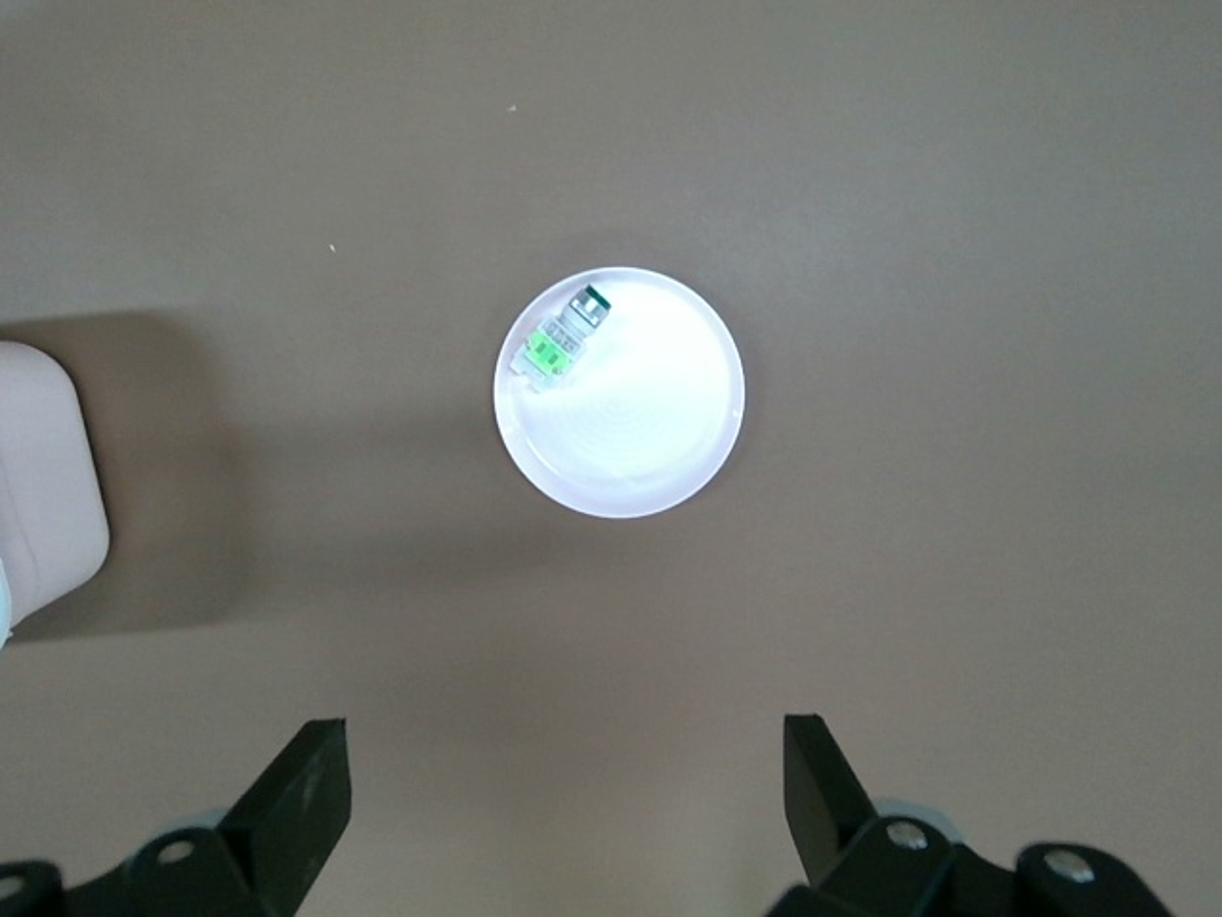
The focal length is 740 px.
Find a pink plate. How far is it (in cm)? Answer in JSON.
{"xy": [648, 449], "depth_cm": 56.6}
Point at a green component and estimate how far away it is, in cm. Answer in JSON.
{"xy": [566, 335], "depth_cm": 52.5}
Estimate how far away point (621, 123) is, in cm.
52.7
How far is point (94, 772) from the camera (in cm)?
63.6
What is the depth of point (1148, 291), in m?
0.533
